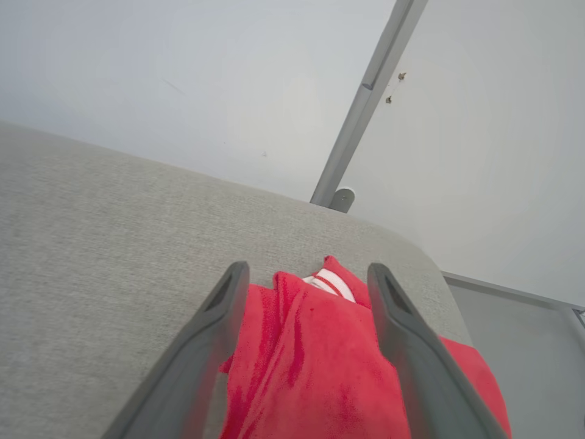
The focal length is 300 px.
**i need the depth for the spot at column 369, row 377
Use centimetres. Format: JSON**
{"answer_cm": 17.4}

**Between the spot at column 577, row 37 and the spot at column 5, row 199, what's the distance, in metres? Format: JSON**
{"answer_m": 0.757}

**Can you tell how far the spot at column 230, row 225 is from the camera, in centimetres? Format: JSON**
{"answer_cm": 28.6}

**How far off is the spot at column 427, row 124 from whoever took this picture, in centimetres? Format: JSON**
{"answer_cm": 54.1}

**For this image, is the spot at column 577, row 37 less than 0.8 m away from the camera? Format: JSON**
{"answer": true}

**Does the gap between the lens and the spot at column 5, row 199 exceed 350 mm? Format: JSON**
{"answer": false}

